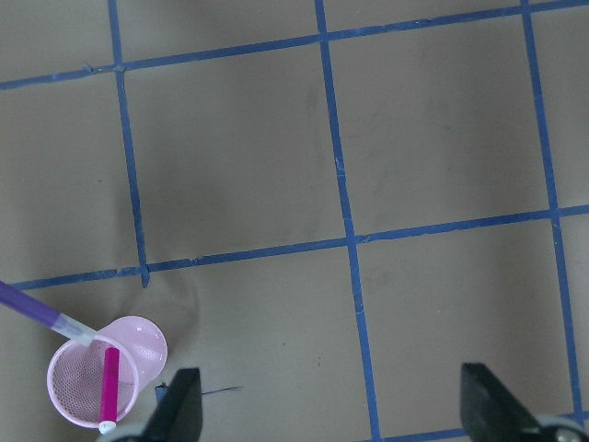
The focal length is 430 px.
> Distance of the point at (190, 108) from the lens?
0.505 m
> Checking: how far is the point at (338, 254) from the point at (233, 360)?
0.176 m
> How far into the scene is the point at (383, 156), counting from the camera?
0.500 m
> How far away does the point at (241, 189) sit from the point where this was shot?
0.504 m
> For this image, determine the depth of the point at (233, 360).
0.505 m
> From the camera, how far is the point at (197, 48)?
0.504 m
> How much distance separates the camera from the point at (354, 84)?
0.500 m
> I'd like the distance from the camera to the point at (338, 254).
0.502 m
